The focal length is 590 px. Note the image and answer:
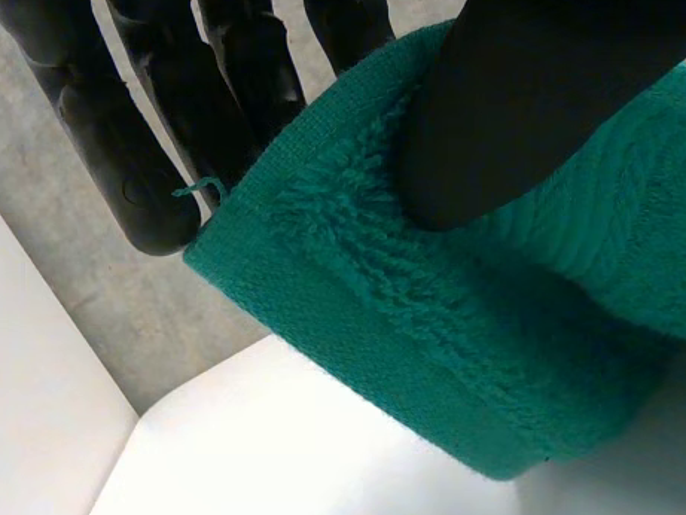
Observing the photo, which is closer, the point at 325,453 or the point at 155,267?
the point at 325,453

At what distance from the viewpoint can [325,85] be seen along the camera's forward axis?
23.96 inches

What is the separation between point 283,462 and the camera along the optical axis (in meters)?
0.383

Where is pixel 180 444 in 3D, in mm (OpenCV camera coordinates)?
(-140, 161, 501)

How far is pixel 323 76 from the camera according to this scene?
0.606 metres

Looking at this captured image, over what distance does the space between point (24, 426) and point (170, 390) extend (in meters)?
0.203

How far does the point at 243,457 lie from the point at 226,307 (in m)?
0.251

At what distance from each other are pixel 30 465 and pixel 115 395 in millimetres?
175

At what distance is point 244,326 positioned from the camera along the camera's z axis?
0.650 metres

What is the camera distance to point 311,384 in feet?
1.544

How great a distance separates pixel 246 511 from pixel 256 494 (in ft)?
0.042

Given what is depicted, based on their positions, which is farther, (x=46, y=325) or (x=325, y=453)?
(x=46, y=325)

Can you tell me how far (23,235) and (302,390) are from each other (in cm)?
36.2

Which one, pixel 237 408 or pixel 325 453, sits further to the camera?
pixel 237 408

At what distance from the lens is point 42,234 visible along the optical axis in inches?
24.03

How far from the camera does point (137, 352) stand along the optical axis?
0.645 meters

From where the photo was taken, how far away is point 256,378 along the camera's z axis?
545 mm

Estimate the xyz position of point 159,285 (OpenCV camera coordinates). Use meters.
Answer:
(-0.201, 0.030, 0.633)

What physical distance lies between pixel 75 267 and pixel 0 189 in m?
0.111

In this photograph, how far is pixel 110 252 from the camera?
62.1cm

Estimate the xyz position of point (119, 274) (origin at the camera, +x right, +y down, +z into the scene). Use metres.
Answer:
(-0.243, 0.019, 0.627)
